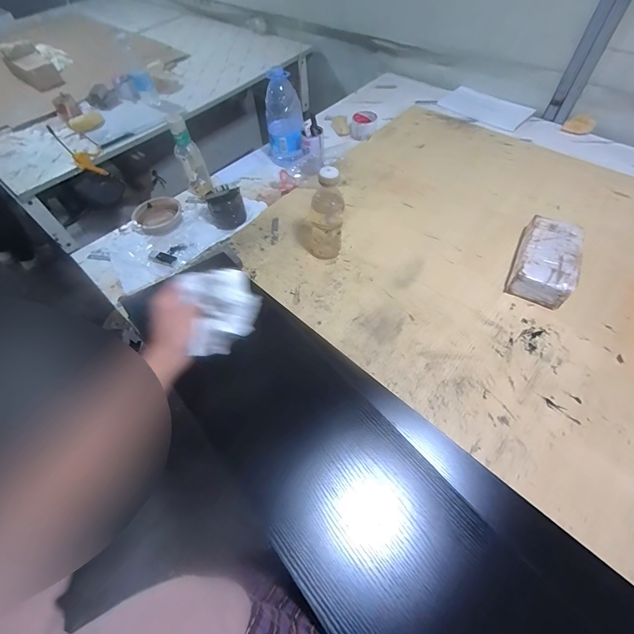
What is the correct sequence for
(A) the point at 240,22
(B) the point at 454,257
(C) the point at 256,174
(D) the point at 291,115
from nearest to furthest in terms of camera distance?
(B) the point at 454,257 → (D) the point at 291,115 → (C) the point at 256,174 → (A) the point at 240,22

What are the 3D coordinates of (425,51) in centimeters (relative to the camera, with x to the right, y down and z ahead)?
(43.0, -105.6, 128.9)

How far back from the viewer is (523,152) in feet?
3.260

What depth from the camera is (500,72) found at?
3.823 ft

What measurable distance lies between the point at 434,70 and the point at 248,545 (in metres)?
1.675

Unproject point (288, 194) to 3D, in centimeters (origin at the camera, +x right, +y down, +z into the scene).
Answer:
(-8.4, -36.4, 96.5)

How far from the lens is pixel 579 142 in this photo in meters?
1.054

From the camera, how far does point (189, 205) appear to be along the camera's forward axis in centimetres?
97.3

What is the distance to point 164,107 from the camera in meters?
1.310

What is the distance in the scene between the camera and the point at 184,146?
0.879 metres

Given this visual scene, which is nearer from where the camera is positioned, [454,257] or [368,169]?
[454,257]

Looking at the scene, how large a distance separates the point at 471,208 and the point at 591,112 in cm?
61.8

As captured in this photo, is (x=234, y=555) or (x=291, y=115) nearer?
(x=234, y=555)

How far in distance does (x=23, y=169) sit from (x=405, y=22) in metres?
1.522

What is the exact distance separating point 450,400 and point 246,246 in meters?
0.597

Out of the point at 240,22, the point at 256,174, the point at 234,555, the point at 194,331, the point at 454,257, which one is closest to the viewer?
the point at 194,331

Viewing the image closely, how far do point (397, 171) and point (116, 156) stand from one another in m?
1.021

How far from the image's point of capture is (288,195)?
0.966 m

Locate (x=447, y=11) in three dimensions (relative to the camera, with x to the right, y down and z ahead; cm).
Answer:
(47.2, -110.5, 117.5)

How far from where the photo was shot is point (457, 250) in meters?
0.772

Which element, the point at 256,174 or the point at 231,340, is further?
the point at 256,174

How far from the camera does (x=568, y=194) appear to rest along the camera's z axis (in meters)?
0.874

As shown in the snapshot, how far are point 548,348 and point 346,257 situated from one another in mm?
459
